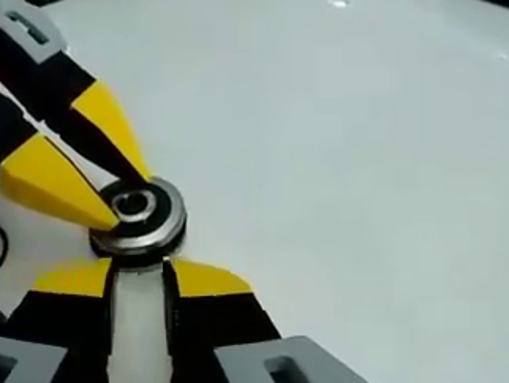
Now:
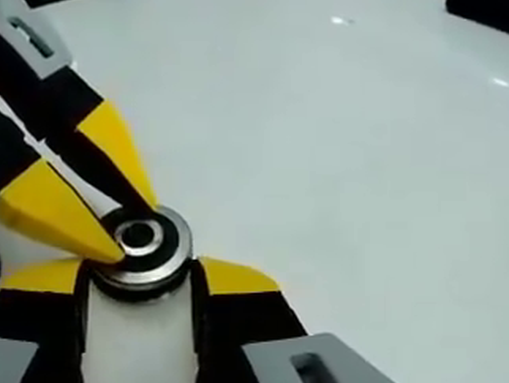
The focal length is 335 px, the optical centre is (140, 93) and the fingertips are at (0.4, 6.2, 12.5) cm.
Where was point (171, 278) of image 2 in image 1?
[163, 242]
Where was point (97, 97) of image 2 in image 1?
[89, 77]
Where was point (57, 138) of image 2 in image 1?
[55, 117]
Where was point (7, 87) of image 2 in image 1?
[7, 74]
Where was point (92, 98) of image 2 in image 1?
[85, 79]
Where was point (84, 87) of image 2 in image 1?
[77, 69]
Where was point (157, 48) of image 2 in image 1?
[153, 38]
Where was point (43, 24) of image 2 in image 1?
[39, 16]
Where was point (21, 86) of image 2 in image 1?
[19, 71]
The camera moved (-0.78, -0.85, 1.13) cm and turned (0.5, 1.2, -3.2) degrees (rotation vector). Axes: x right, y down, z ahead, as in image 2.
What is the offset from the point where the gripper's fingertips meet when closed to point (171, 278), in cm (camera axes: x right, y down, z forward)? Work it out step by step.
Same point in image 1: (163, 242)
Lens distortion: too large to triangulate
Depth by eye ≈ 11.0 cm
Right of the camera ≈ 1.1 cm
Down from the camera ≈ 6.8 cm
From the fingertips = (right, down, depth) - fingertips = (1.1, 6.8, 11.0) - (0.4, 6.2, 12.5) = (0.7, 0.6, -1.5) cm
Between the fingers? yes
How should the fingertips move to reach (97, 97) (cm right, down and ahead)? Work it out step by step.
Same point in image 1: (89, 77)
Lens distortion: small
With the camera's turn undone = (89, 77) rotated by (-0.5, -1.2, 3.2) degrees = (83, 77)
Disparity in y = 77 - 97 = -20 px
Pixels from centre = 77 - 93 = -16 px
Depth = (focal length · move down - pixels from centre · move ahead) / disparity = (335 · (-0.85) - (-16) · 1.13) / (-20) = (-284.75 - (-18.08)) / (-20) = -266.67 / (-20) = 13.3 cm
Right of the camera = (x - centre x) · depth / focal length = (97 - 140) · 13.3 / 335 = -1.7 cm
Down from the camera = (y - centre y) · depth / focal length = (97 - 93) · 13.3 / 335 = 0.2 cm
From the fingertips = (right, down, depth) - fingertips = (-1.7, 0.2, 13.3) - (0.4, 6.2, 12.5) = (-2.1, -6.0, 0.8) cm
Between the fingers? no
